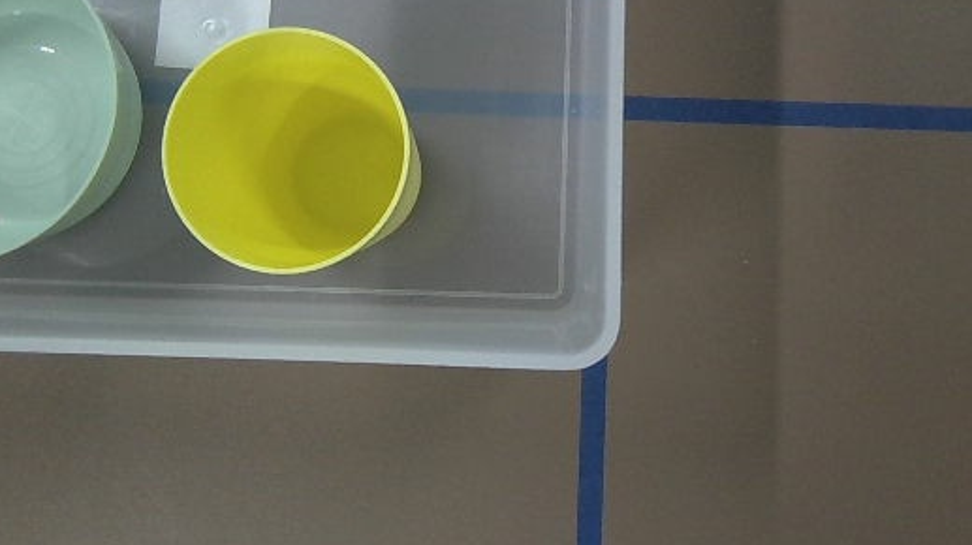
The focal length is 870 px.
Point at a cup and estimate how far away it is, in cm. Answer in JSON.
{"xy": [288, 149], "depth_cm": 33.8}
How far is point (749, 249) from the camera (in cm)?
35.2
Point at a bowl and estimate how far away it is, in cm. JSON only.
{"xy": [19, 124], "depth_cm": 35.5}
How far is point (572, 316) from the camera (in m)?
0.33
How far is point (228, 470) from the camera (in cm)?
34.8
